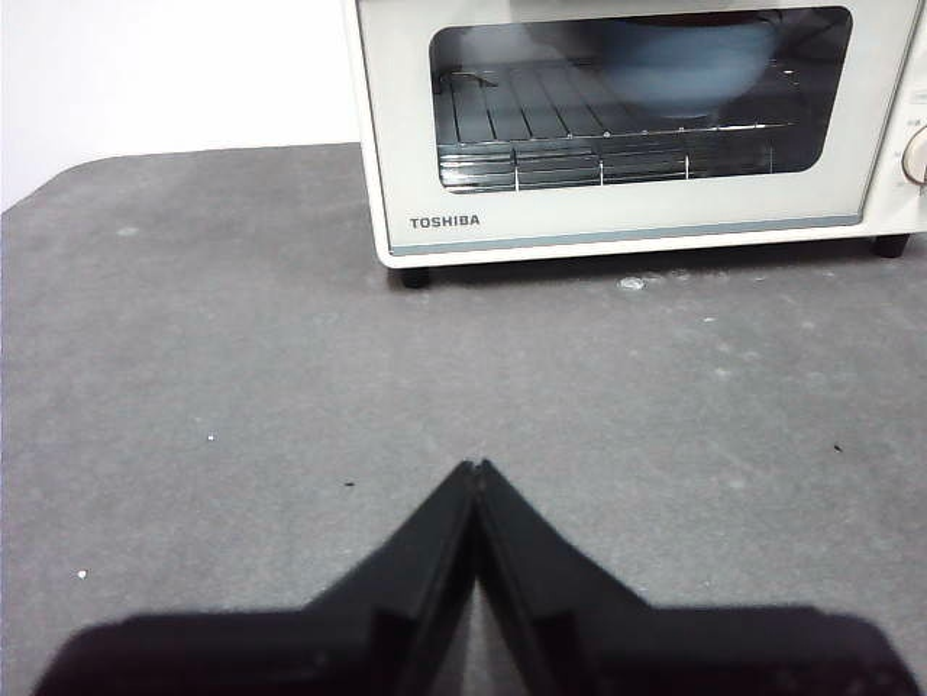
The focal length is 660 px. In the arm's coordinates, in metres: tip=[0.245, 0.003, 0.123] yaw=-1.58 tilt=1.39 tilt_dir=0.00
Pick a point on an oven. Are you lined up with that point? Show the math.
Oven: at (623, 122)
Where the gripper would land if lowered vertically: below the picture
Error right in the picture ≈ 0.082 m
Error up in the picture ≈ 0.292 m
Picture right, in the arm's axes = (cos(yaw), sin(yaw)) = (cos(-1.58), sin(-1.58)) = (-0.009, -1.000)
Picture up, in the arm's axes = (-sin(yaw), cos(yaw)) = (1.000, -0.009)
Move = error right × picture right + error up × picture up = 0.082 × (-0.009, -1.000) + 0.292 × (1.000, -0.009) = (0.291, -0.085) m
Goal = tip + move = (0.245, 0.003) + (0.291, -0.085) = (0.536, -0.082) m
Distance to move = √(0.291² + (-0.085)²) = 0.303 m
Lined up (within 0.02 m)? 0.303 ≥ 0.02, so no
